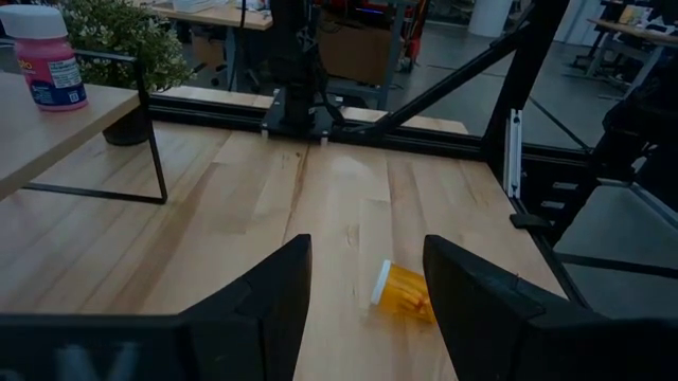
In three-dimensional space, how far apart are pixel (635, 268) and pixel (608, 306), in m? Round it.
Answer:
0.40m
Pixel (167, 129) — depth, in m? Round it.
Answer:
0.60m
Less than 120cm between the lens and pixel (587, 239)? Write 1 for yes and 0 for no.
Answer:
0
